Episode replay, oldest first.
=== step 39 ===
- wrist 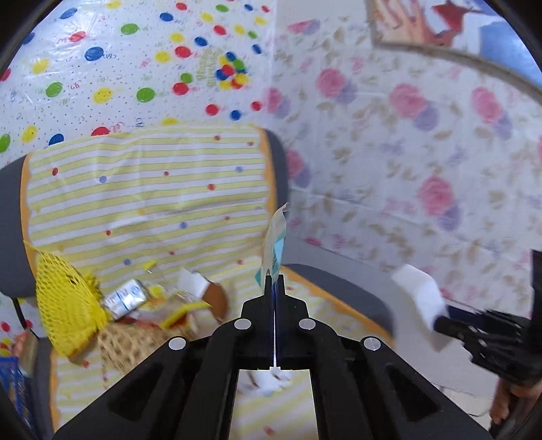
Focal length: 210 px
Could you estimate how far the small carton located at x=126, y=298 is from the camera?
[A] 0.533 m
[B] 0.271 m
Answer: B
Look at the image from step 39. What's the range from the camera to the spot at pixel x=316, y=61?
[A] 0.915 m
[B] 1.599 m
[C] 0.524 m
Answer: C
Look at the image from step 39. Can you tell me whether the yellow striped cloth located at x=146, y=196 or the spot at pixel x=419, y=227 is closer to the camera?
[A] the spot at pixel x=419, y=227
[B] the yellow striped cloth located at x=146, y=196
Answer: B
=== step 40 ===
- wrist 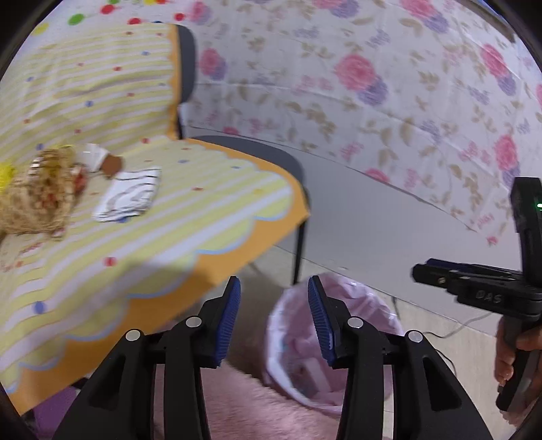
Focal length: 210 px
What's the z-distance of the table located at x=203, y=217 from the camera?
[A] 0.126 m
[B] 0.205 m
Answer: B
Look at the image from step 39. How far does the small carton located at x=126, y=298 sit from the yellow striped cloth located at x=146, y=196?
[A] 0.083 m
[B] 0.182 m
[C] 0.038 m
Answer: B
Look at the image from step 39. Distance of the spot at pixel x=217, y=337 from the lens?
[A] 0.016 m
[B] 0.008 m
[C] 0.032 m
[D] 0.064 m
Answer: D
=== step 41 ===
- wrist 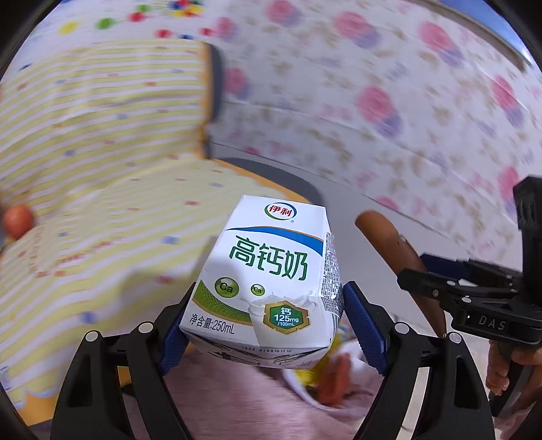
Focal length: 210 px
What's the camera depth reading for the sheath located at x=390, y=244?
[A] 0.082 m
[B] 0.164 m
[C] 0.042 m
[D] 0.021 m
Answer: B
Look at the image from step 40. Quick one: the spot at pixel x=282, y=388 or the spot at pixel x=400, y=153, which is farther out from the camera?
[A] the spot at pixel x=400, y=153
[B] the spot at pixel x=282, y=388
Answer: A
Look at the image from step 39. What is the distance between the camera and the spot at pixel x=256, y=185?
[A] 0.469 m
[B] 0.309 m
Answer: A
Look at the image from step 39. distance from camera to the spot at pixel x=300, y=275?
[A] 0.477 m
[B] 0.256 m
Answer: A
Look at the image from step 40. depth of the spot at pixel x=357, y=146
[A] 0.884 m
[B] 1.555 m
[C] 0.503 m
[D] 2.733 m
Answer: C
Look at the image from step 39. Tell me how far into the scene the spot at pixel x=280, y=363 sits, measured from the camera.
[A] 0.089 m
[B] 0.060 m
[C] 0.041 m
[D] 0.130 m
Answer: B
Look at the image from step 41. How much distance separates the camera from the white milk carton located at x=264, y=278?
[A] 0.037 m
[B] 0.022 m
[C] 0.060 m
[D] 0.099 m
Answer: D
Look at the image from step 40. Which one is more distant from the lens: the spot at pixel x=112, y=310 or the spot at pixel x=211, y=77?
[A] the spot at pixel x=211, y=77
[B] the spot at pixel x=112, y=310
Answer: A
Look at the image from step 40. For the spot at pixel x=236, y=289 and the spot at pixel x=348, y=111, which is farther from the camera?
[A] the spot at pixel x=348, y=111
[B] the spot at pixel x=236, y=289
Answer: A
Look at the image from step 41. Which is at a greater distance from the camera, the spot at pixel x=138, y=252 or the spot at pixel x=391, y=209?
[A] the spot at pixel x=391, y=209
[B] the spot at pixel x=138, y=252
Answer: A
